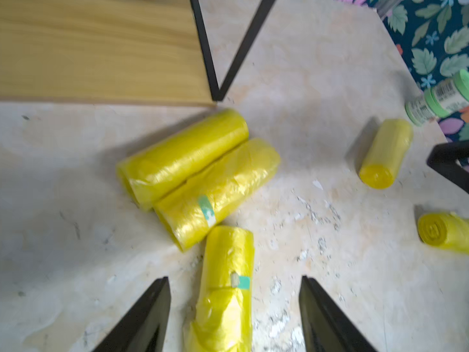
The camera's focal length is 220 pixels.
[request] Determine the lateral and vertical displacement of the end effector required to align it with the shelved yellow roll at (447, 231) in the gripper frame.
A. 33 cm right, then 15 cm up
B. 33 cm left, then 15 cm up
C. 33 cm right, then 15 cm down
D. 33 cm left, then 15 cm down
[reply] C.
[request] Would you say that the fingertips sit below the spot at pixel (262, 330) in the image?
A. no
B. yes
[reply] A.
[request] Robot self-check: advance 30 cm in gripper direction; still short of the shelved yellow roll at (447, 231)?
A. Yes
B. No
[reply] B.
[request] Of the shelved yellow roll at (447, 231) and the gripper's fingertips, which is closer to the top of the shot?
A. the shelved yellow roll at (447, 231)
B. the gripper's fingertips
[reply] A.
